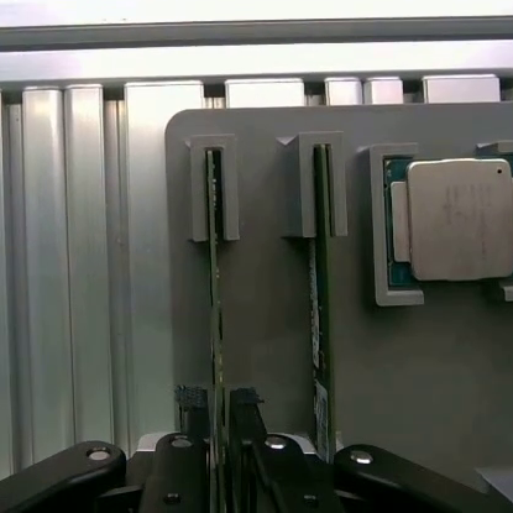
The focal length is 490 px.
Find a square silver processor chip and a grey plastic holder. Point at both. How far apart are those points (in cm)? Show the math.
Square silver processor chip: pixel (460, 197), depth ≈ 17.2 cm
Grey plastic holder: pixel (301, 210), depth ≈ 16.2 cm
Offset in the image plane ≈ 5.9 cm
Depth offset = 17.2 - 16.2 = 1.0 cm
Straight-line distance = sqrt(offset in the image plane^2 + depth offset^2) = sqrt(5.9^2 + 1.0^2) = 6.0 cm
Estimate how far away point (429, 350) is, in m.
0.184
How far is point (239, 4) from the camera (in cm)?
19.4
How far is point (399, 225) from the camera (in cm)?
17.2
